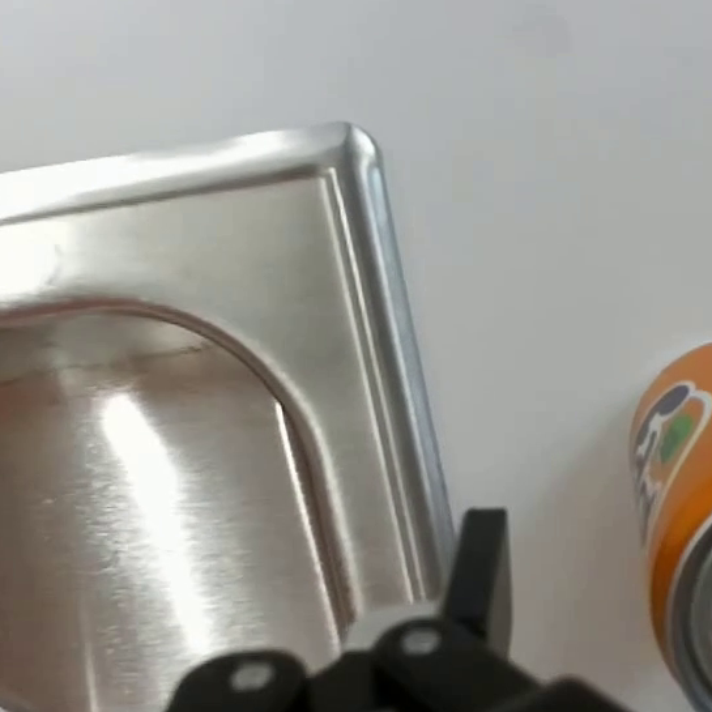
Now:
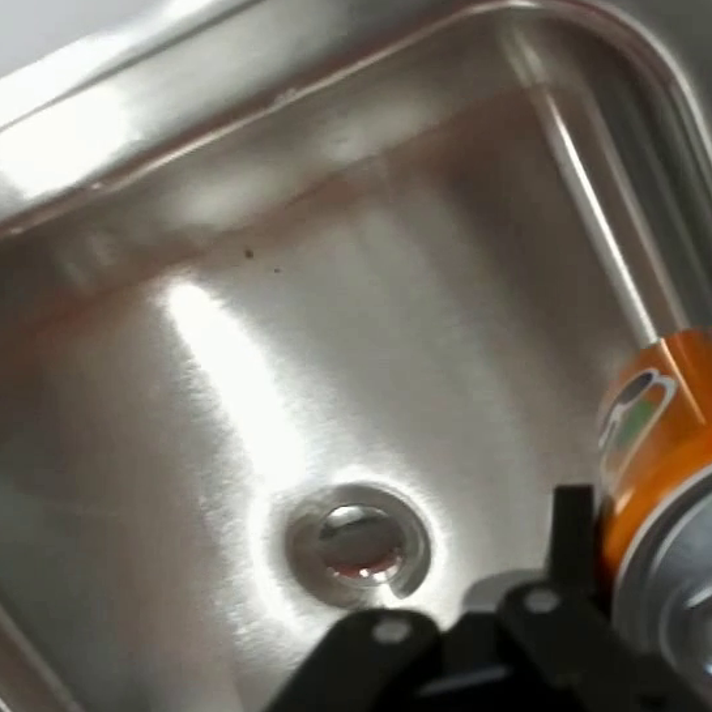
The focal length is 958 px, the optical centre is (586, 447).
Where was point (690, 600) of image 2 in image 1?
moved
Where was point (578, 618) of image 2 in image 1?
on the gripper
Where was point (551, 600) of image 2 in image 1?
on the gripper
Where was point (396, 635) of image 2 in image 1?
on the gripper
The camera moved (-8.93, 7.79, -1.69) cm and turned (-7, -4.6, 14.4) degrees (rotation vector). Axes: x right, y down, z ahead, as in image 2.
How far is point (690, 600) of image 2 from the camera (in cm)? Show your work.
Same point in image 1: it moved, so can't triangulate
Estimated depth ≈ 14.0 cm
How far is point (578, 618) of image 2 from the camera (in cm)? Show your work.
Same point in image 1: it moves with the camera, so can't triangulate
Estimated depth ≈ 11.9 cm
